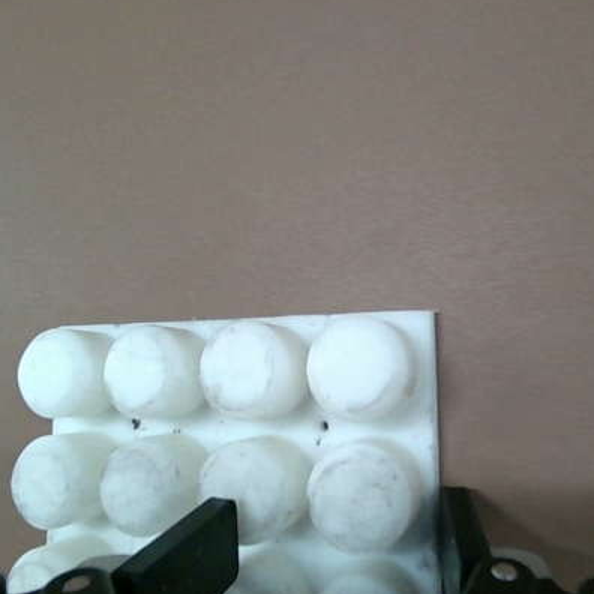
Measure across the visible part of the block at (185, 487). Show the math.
Physical span ≈ 12.3 cm
Endpoints: (12, 487), (437, 487)
Span in pixels = 437 - 12 = 425 px
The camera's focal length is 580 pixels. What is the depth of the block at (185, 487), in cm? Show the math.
Depth = focal length × physical span / span in pixels = 580 × 12.3 / 425 = 16.8 cm
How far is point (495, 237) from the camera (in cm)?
16.5
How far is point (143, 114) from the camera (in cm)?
20.9
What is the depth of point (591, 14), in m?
0.166
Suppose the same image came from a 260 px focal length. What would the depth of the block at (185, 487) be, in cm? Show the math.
Depth = focal length × physical span / span in pixels = 260 × 12.3 / 425 = 7.5 cm
